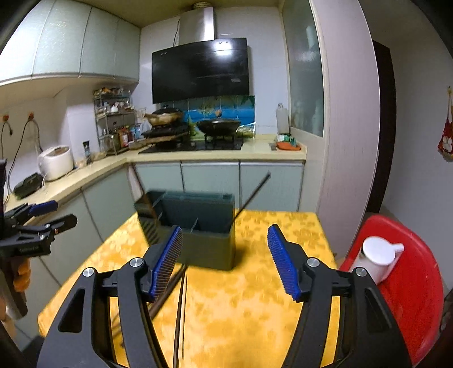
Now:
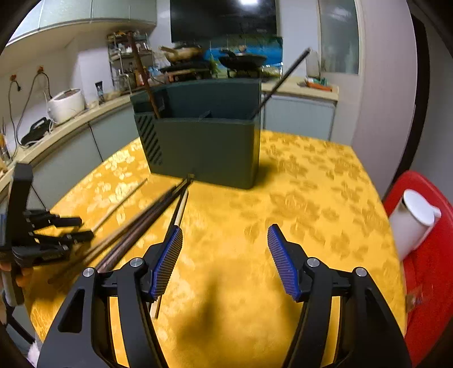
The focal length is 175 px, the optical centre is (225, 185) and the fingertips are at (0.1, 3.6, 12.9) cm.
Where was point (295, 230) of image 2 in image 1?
[262, 298]
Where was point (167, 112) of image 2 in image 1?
[164, 218]
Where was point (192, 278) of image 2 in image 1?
[199, 333]
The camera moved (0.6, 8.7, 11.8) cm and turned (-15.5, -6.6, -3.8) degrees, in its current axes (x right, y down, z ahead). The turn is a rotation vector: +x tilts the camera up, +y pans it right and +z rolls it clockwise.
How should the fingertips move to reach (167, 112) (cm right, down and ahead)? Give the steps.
Same point in image 1: (164, 218)
Lens distortion: too large to triangulate
Depth ≈ 27.3 cm
Right of the camera ≈ -10.0 cm
Down from the camera ≈ -12.8 cm
Offset = (right, down, depth) − fingertips = (-10.0, -12.8, 27.3) − (0.1, 3.6, 12.9) = (-10.1, -16.4, 14.4) cm
Would closing now pinch that exact spot? no
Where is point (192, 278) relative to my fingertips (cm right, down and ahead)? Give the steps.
Same point in image 1: (199, 333)
Lens distortion: too large to triangulate
Depth ≈ 16.8 cm
Right of the camera ≈ -3.5 cm
Down from the camera ≈ 10.0 cm
Offset = (right, down, depth) − fingertips = (-3.5, 10.0, 16.8) − (0.1, 3.6, 12.9) = (-3.6, 6.4, 3.9) cm
Would closing now pinch that exact spot? no
